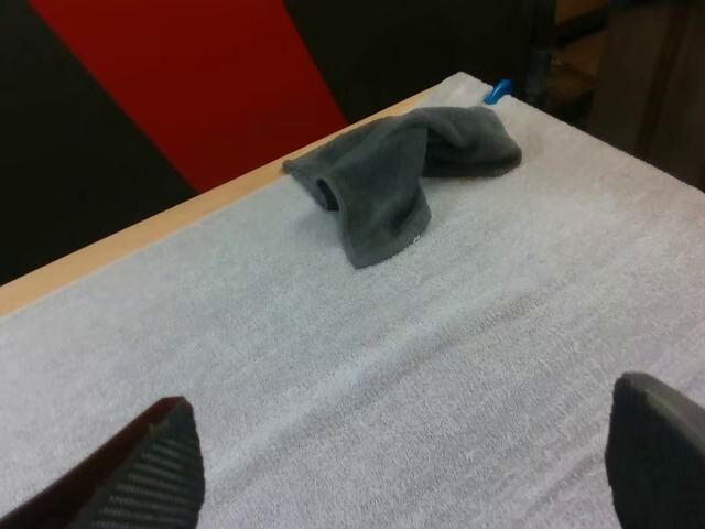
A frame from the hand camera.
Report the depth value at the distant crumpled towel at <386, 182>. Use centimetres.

It's about 68.2 cm away.

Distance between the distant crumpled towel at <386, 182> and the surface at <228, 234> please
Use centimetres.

Roughly 16.6 cm.

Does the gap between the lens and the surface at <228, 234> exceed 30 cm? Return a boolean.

True

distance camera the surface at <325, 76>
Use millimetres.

About 1107 mm.

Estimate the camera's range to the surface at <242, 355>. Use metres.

Close to 0.554 m.

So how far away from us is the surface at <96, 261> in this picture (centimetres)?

Somewhere near 65.9 cm.

